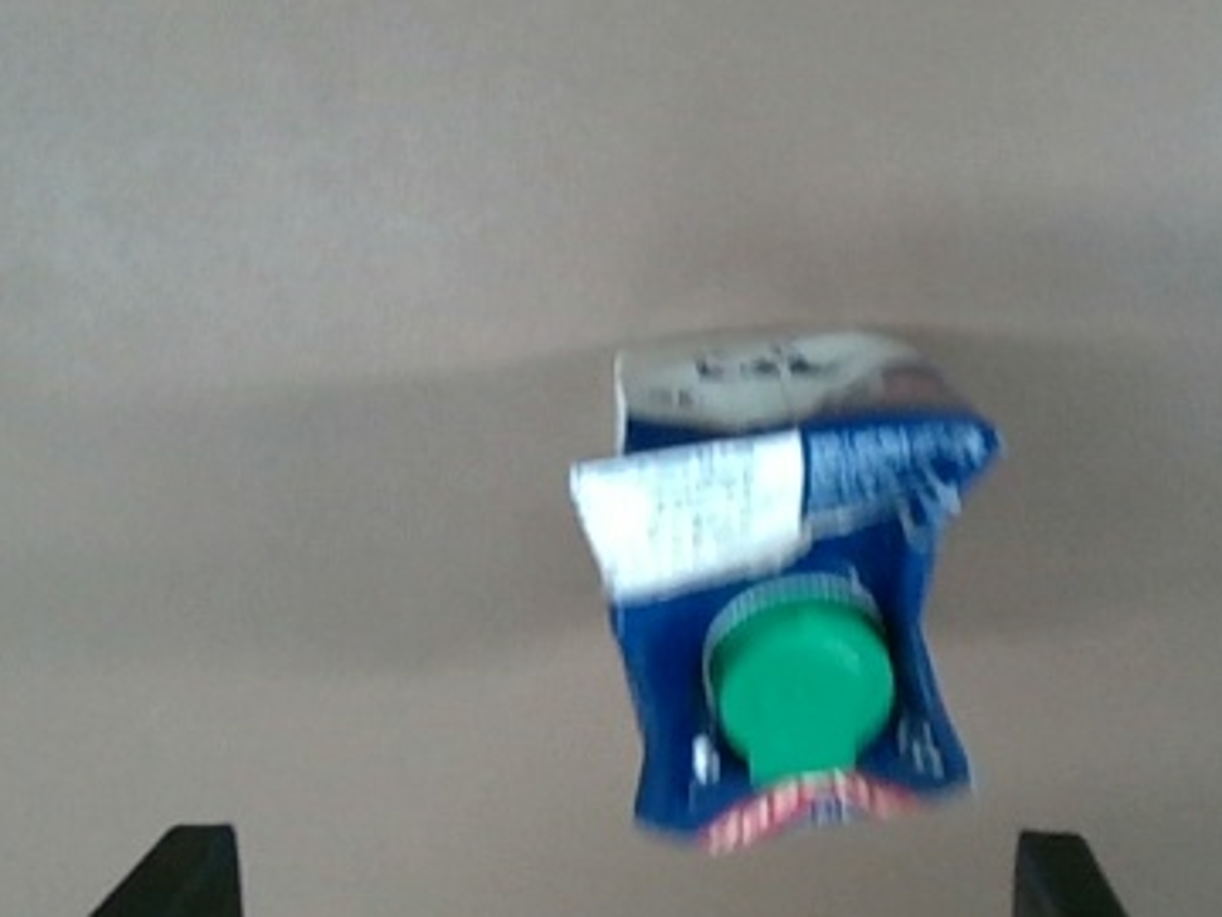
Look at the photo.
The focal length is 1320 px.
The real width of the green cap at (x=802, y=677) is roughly 2.7 cm.
